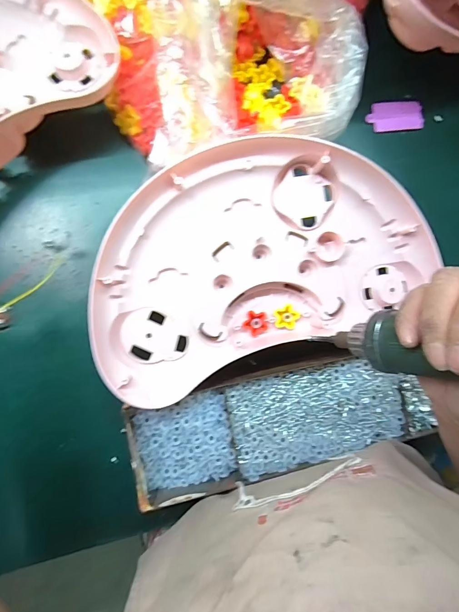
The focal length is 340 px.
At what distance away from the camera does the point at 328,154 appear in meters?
0.331

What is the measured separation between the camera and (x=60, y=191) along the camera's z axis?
1.206 ft

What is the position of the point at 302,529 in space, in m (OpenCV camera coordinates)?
(0.045, 0.136, 0.208)

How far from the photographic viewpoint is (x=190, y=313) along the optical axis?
34.0 centimetres

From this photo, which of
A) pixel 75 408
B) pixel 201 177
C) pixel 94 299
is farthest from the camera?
pixel 75 408

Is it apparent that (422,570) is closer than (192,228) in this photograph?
Yes

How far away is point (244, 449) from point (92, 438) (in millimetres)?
167

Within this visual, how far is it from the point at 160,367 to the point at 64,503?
0.643ft

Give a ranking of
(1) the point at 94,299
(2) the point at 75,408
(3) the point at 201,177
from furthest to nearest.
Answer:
(2) the point at 75,408, (3) the point at 201,177, (1) the point at 94,299

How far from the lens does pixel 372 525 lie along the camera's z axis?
199mm

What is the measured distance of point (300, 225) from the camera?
1.159 ft

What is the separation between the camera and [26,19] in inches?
13.23

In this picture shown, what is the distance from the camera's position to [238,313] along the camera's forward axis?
36.1 cm

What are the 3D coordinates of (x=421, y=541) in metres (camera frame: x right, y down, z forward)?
(0.105, 0.129, 0.186)

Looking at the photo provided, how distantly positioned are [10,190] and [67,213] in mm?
66

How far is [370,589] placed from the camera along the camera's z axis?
17.2cm

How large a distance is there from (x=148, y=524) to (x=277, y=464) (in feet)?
0.528

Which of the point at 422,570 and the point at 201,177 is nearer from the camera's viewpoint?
the point at 422,570

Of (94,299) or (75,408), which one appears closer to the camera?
(94,299)

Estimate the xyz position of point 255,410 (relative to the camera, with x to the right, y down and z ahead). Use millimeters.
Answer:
(27, 107, 347)

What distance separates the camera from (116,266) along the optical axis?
32.3 centimetres

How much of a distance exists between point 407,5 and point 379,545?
1.443 ft

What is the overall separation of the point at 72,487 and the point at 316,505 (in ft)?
0.927
